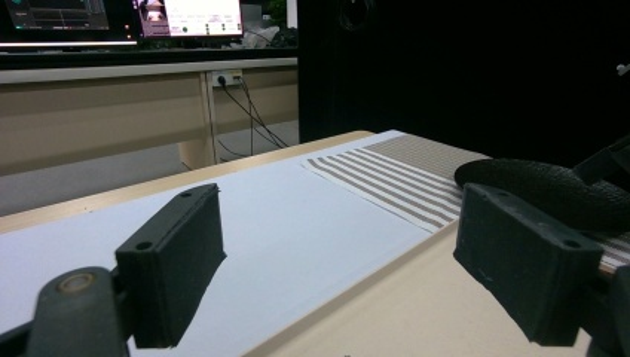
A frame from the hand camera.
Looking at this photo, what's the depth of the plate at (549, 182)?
46.7 cm
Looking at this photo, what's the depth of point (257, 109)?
179.0 cm
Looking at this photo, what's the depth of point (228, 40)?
198.2 cm
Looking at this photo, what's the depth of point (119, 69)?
126.4 cm
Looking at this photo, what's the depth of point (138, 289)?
6.7 cm
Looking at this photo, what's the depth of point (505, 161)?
51.0 cm
